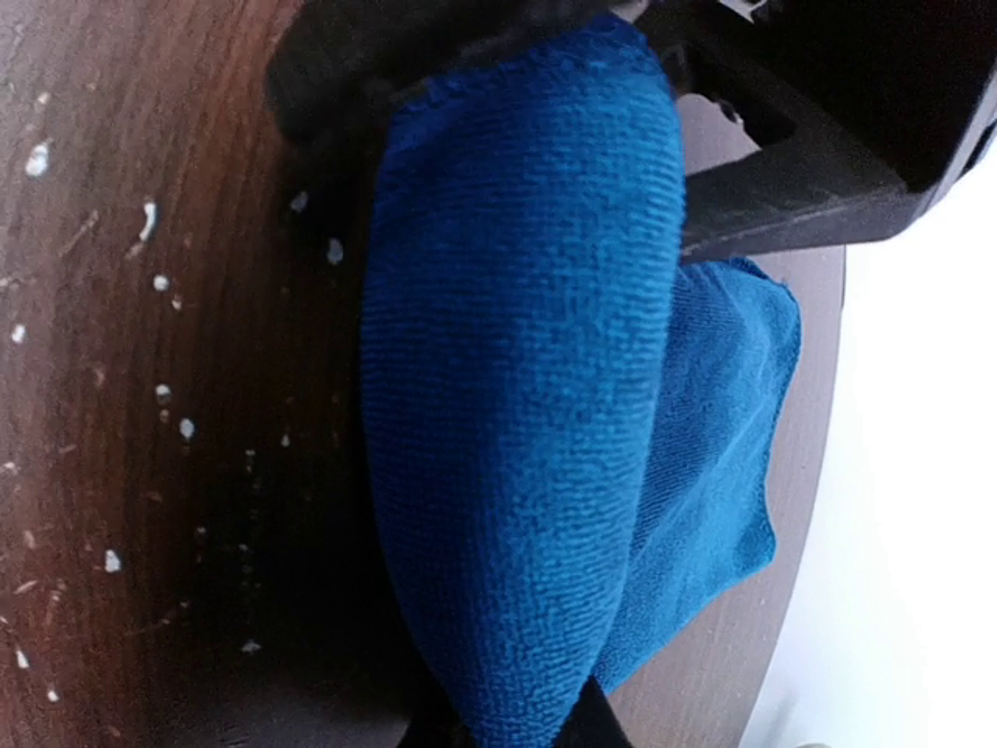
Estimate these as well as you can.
gap between jaw tips and the blue towel located at (569, 502) (cm)?

5.4 cm

